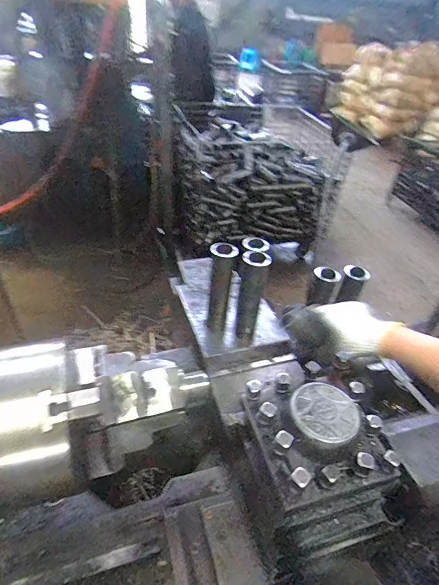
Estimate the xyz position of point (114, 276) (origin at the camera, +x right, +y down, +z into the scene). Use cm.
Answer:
(-63.6, -9.9, 220.1)

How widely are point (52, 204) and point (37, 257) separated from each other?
0.34 meters

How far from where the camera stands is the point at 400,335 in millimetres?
510

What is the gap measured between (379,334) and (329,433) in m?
0.18

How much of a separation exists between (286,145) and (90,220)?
1.31 meters

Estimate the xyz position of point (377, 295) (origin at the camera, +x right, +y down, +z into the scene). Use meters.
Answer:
(0.961, 0.015, 2.214)

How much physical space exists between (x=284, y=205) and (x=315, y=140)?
0.57 metres

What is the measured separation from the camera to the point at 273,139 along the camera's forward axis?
2329 mm

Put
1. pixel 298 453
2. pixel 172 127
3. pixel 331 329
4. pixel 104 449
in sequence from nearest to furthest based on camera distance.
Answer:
pixel 298 453
pixel 104 449
pixel 331 329
pixel 172 127

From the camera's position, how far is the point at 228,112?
2523 mm

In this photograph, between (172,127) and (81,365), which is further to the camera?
(172,127)

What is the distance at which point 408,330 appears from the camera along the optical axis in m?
0.51

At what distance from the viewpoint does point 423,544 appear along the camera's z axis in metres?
0.53

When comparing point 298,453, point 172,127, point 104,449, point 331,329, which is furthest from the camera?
point 172,127

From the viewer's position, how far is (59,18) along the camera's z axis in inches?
78.31

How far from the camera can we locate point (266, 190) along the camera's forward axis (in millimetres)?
2115

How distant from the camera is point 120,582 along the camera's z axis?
0.54m

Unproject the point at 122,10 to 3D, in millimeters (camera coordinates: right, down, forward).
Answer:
(-574, -1671, 2159)

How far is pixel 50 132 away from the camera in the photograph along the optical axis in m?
2.10

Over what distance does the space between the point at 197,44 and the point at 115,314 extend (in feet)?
5.96

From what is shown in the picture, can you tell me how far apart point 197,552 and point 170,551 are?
0.125ft

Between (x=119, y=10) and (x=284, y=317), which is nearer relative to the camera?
(x=284, y=317)

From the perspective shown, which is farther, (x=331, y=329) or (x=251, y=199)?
(x=251, y=199)
